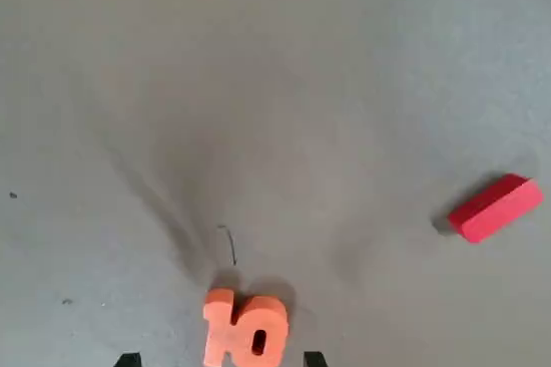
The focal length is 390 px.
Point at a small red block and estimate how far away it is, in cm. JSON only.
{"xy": [513, 196], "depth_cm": 15.3}
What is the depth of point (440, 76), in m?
0.149
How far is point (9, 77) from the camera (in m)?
0.156
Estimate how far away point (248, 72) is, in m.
0.152
